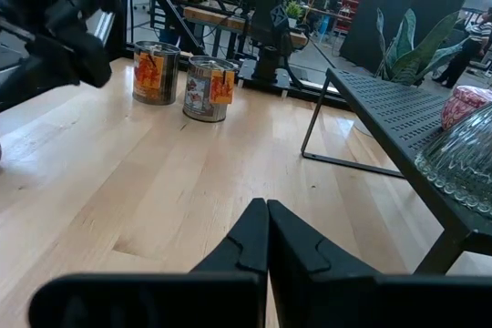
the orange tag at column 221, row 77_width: 3 cm
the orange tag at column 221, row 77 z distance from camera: 45 cm
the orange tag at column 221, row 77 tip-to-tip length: 5 cm
